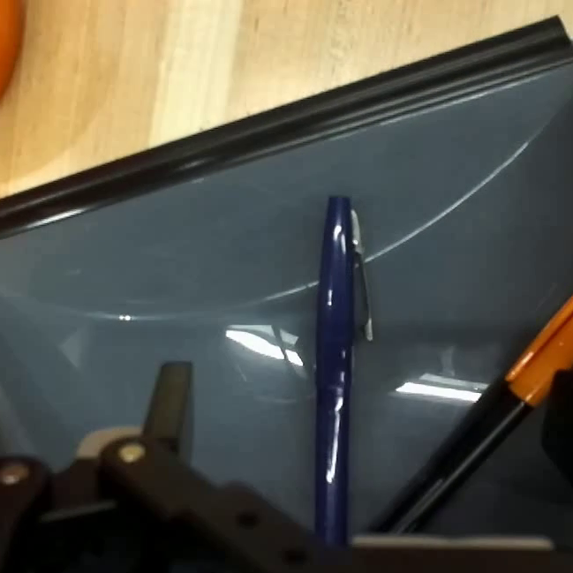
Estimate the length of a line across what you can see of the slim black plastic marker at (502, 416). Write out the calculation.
Real span ≈ 1.3 cm
Opposite edges: (482, 397), (515, 427)
Span in pixels = √((515 - 482)² + (427 - 397)²) = 45 px
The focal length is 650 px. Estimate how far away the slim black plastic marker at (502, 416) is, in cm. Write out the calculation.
Depth = focal length × real span / span in pixels = 650 × 1.3 / 45 = 18.8 cm
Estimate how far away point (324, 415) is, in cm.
21.5
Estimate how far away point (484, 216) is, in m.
0.206
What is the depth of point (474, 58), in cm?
20.5
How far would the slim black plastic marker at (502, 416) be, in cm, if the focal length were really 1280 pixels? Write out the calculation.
Depth = focal length × real span / span in pixels = 1280 × 1.3 / 45 = 37.0 cm
